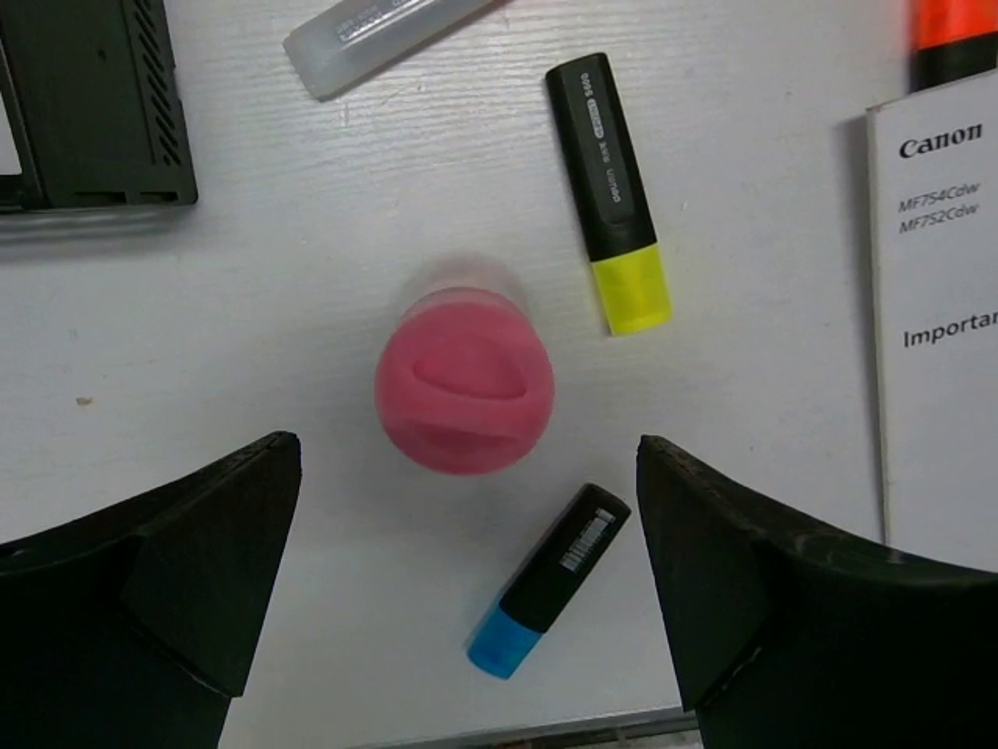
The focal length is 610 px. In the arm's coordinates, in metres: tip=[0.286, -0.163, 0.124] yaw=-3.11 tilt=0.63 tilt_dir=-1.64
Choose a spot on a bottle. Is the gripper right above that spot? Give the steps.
Bottle: pixel (465, 375)
Going straight down, the gripper lands at: (465, 449)
Offset right in the picture ≈ 0.000 m
Offset up in the picture ≈ 0.022 m
Picture right, in the arm's axes = (cos(yaw), sin(yaw)) = (cos(-3.11), sin(-3.11)) = (-1.000, -0.032)
Picture up, in the arm's axes = (-sin(yaw), cos(yaw)) = (0.032, -1.000)
Move = offset right * picture right + offset up * picture up = 0.000 * (-1.000, -0.032) + 0.022 * (0.032, -1.000) = (0.001, -0.022) m
Target = tip + move = (0.286, -0.163) + (0.001, -0.022) = (0.287, -0.185) m
Distance to move = sqrt(0.001^2 + (-0.022)^2) = 0.022 m
Lined up (within 0.02 m)? 0.022 >= 0.02, so no
